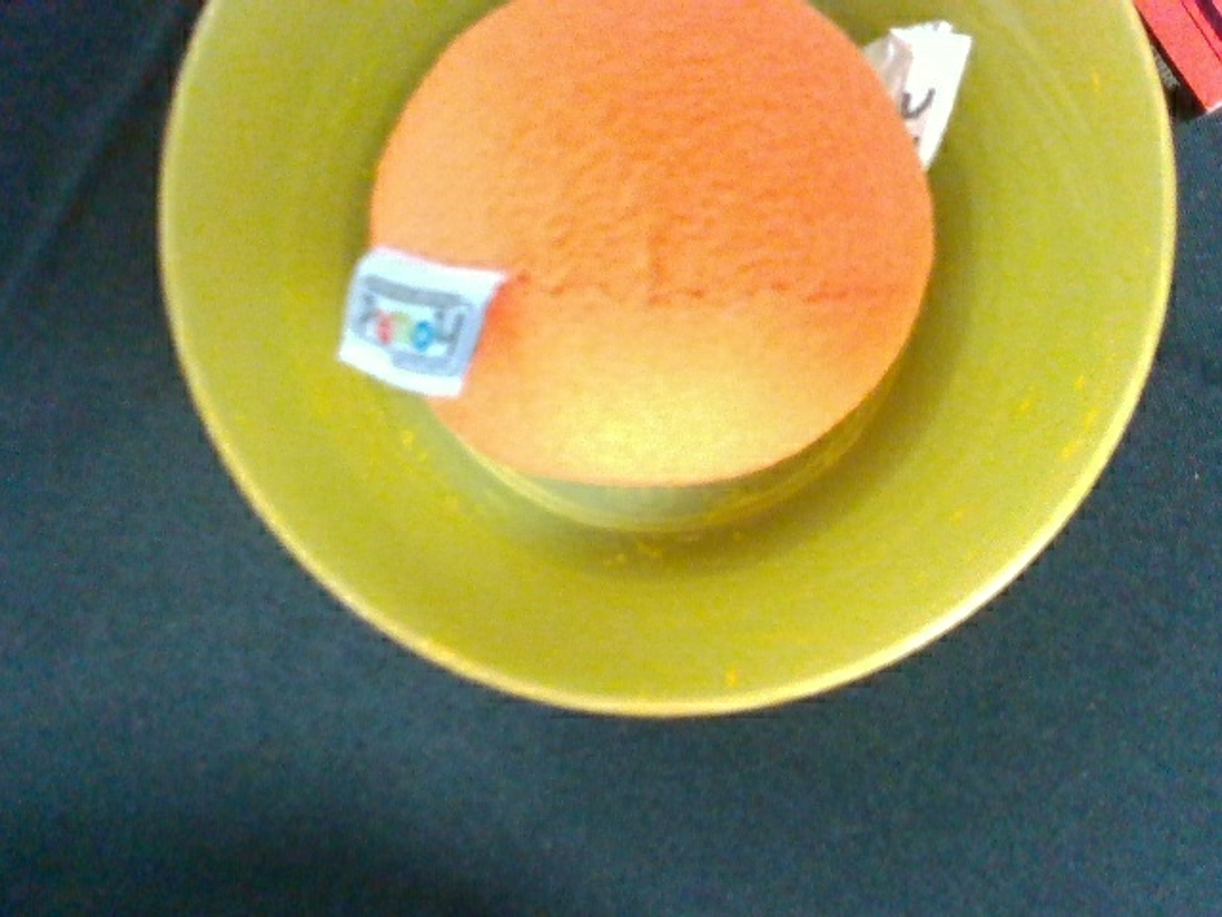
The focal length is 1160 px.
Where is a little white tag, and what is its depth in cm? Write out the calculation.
Location: (419, 319)
Endpoints: (403, 389), (431, 262)
Size in pixels = √((431 - 403)² + (389 - 262)²) = 130 px
Physical size ≈ 1.5 cm
Depth = focal length · physical size / size in pixels = 1160 · 1.5 / 130 = 13.4 cm
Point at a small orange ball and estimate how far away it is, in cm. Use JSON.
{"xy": [652, 249], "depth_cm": 12.3}
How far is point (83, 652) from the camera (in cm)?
18.8
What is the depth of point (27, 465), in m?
0.19
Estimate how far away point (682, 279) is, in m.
0.12
